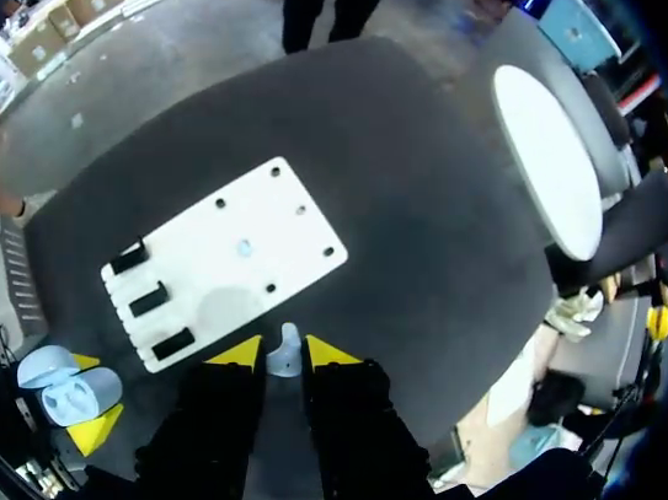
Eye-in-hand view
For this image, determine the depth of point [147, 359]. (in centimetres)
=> About 24.6 centimetres.
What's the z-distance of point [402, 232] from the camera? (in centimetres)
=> About 34.2 centimetres.
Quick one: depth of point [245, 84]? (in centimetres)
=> About 33.6 centimetres.
